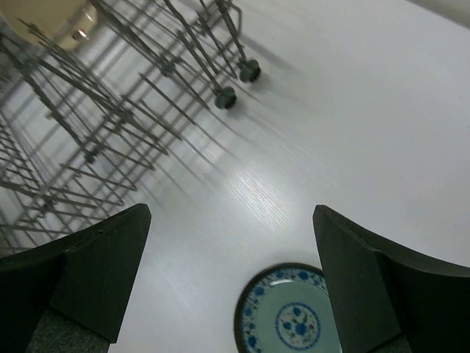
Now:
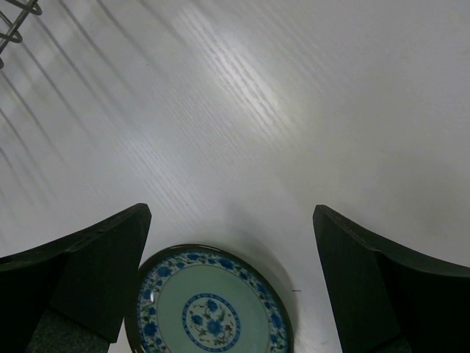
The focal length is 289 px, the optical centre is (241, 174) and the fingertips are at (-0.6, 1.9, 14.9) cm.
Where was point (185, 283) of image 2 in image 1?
[275, 297]
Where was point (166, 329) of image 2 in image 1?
[264, 339]
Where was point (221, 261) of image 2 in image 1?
[300, 274]
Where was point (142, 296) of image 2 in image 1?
[245, 313]
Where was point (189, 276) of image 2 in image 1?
[277, 291]
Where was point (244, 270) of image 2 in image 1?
[317, 276]
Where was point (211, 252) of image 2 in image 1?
[293, 268]
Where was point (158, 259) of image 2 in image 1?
[256, 281]
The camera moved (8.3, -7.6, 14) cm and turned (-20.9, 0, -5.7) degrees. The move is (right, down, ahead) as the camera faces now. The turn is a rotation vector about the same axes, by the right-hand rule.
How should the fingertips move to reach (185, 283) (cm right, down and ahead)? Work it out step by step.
In image 1: (275, 297)
Lens distortion: small
With the camera's turn undone = (275, 297) rotated by (20.9, 0, 5.7) degrees = (266, 188)
Shift in y = 188 - 283 = -95 px
Pixels from centre = 188 - 174 = 14 px
Depth = (focal length * move down - pixels from centre * move ahead) / shift = (289 * (-7.6) - 14 * 14) / (-95) = (-2196.4 - 196) / (-95) = -2392.4 / (-95) = 25.2 cm
Right of the camera = (x - centre x) * depth / focal length = (185 - 241) * 25.2 / 289 = -4.9 cm
Down from the camera = (y - centre y) * depth / focal length = (283 - 174) * 25.2 / 289 = 9.5 cm
Offset = (right, down, depth) - fingertips = (-4.9, 9.5, 25.2) - (-0.6, 1.9, 14.9) = (-4.3, 7.6, 10.3) cm
Would closing now pinch that exact spot? no
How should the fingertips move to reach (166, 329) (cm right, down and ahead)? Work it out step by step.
In image 1: (264, 339)
Lens distortion: small
With the camera's turn undone = (264, 339) rotated by (20.9, 0, 5.7) degrees = (252, 220)
Shift in y = 220 - 329 = -109 px
Pixels from centre = 220 - 174 = 46 px
Depth = (focal length * move down - pixels from centre * move ahead) / shift = (289 * (-7.6) - 46 * 14) / (-109) = (-2196.4 - 644) / (-109) = -2840.4 / (-109) = 26.1 cm
Right of the camera ≈ -6.9 cm
Down from the camera ≈ 14.1 cm
Offset = (right, down, depth) - fingertips = (-6.9, 14.1, 26.1) - (-0.6, 1.9, 14.9) = (-6.3, 12.2, 11.2) cm
Would closing now pinch that exact spot? no
